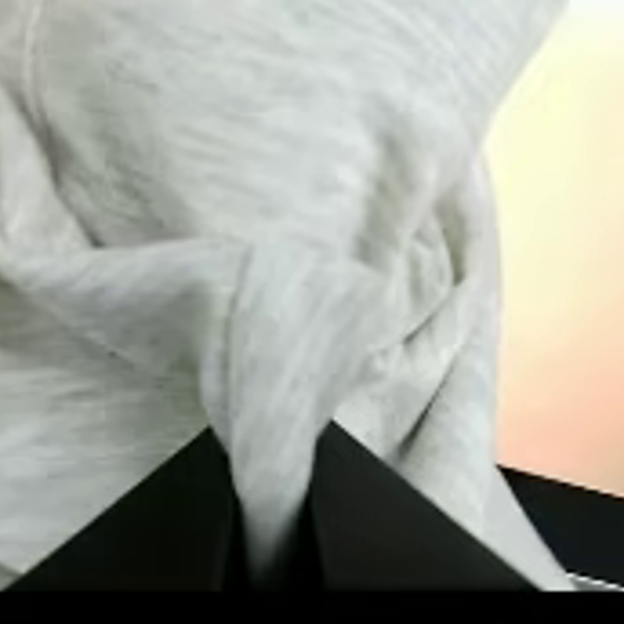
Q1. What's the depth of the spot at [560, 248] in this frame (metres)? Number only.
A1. 0.377

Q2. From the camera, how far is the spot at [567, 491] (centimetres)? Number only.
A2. 39.3

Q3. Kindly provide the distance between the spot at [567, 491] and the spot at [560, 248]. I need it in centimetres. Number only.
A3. 10.8

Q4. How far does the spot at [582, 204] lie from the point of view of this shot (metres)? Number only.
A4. 0.376

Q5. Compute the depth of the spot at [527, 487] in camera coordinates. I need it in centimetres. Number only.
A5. 39.3

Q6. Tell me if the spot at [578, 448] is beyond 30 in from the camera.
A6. no

